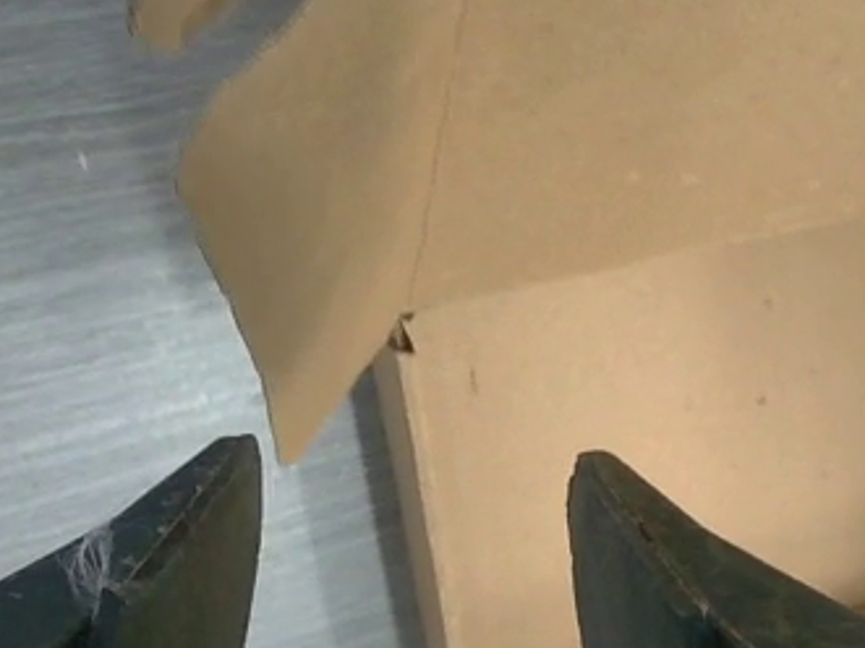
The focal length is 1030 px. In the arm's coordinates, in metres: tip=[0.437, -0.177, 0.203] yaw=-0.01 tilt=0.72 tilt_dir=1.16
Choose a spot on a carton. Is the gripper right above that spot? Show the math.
Carton: pixel (832, 275)
Going straight down, the gripper lands at: (214, 255)
Offset right in the picture ≈ 0.221 m
Offset up in the picture ≈ -0.013 m
Picture right, in the arm's axes = (cos(yaw), sin(yaw)) = (cos(-0.01), sin(-0.01)) = (1.000, -0.010)
Picture up, in the arm's axes = (-sin(yaw), cos(yaw)) = (0.010, 1.000)
Move = offset right × picture right + offset up × picture up = 0.221 × (1.000, -0.010) + (-0.013) × (0.010, 1.000) = (0.221, -0.015) m
New position = tip + move = (0.437, -0.177) + (0.221, -0.015) = (0.658, -0.192) m
Length of the move = √(0.221² + (-0.015)²) = 0.222 m
Lined up (within 0.02 m)? 0.222 ≥ 0.02, so no
